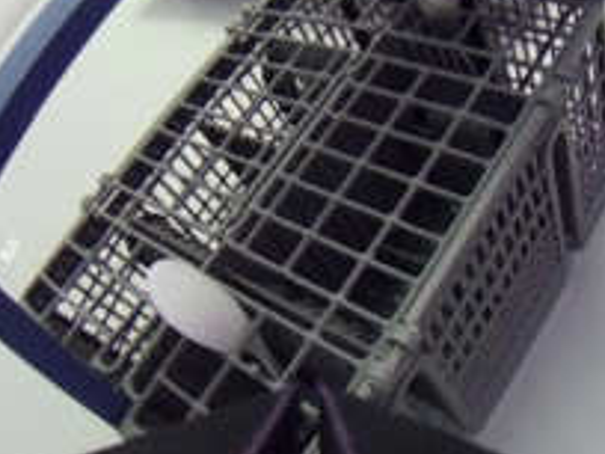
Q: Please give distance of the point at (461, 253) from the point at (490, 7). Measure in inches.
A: About 3.9 inches.
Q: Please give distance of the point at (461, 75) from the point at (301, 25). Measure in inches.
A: About 2.9 inches.
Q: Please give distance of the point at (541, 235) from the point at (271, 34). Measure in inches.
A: About 5.2 inches.
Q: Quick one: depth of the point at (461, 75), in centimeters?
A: About 22.5 centimeters.
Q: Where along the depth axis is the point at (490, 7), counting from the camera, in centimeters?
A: About 23.3 centimeters.
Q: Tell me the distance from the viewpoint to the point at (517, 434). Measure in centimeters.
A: About 26.3 centimeters.
